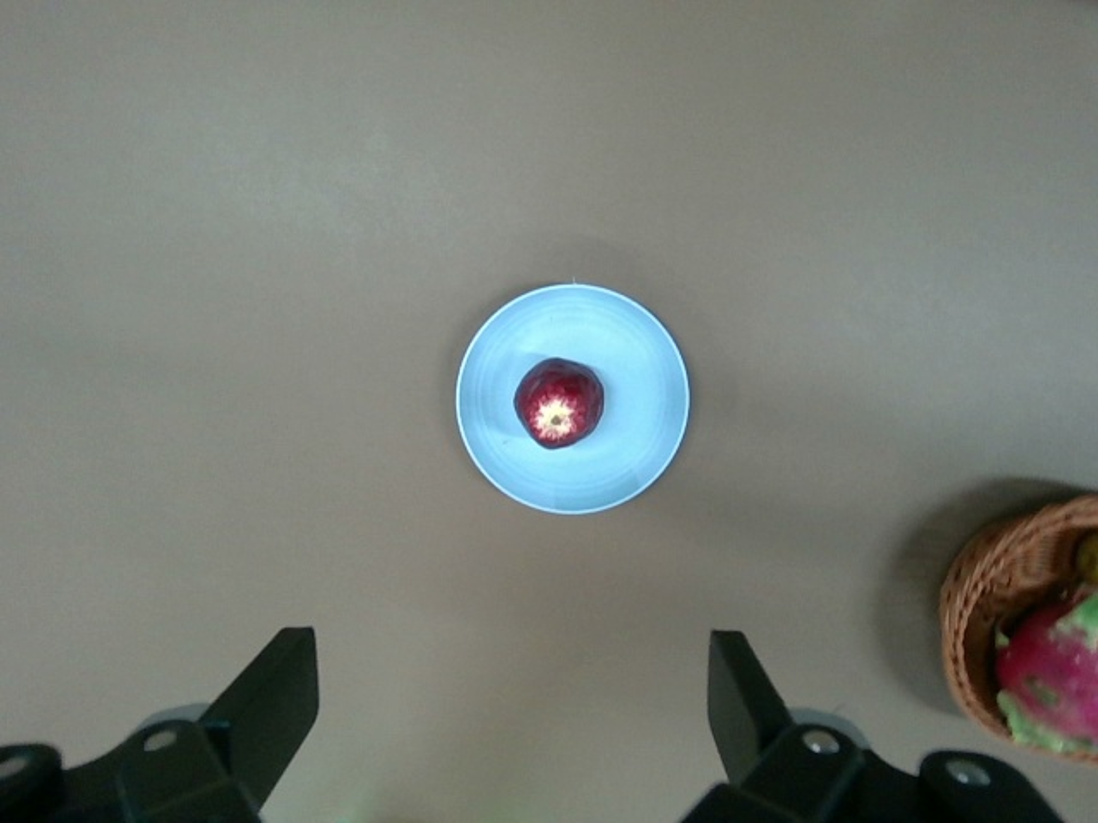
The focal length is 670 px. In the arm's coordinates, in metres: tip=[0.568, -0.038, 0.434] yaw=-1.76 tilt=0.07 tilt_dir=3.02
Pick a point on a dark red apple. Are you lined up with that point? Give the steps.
Dark red apple: at (558, 398)
Going straight down, the gripper lands at: (539, 425)
Offset right in the picture ≈ 0.015 m
Offset up in the picture ≈ 0.020 m
Picture right, in the arm's axes = (cos(yaw), sin(yaw)) = (cos(-1.76), sin(-1.76)) = (-0.188, -0.982)
Picture up, in the arm's axes = (-sin(yaw), cos(yaw)) = (0.982, -0.188)
Move = offset right × picture right + offset up × picture up = 0.015 × (-0.188, -0.982) + 0.020 × (0.982, -0.188) = (0.017, -0.018) m
New position = tip + move = (0.568, -0.038) + (0.017, -0.018) = (0.585, -0.056) m
Length of the move = √(0.017² + (-0.018)²) = 0.025 m
Lined up (within 0.02 m)? 0.025 ≥ 0.02, so no
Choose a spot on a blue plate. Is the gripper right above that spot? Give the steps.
Blue plate: at (592, 326)
Going straight down, the gripper lands at: (539, 425)
Offset right in the picture ≈ 0.046 m
Offset up in the picture ≈ 0.073 m
Picture right, in the arm's axes = (cos(yaw), sin(yaw)) = (cos(-1.76), sin(-1.76)) = (-0.188, -0.982)
Picture up, in the arm's axes = (-sin(yaw), cos(yaw)) = (0.982, -0.188)
Move = offset right × picture right + offset up × picture up = 0.046 × (-0.188, -0.982) + 0.073 × (0.982, -0.188) = (0.063, -0.059) m
New position = tip + move = (0.568, -0.038) + (0.063, -0.059) = (0.631, -0.097) m
Length of the move = √(0.063² + (-0.059)²) = 0.086 m
Lined up (within 0.02 m)? 0.086 ≥ 0.02, so no
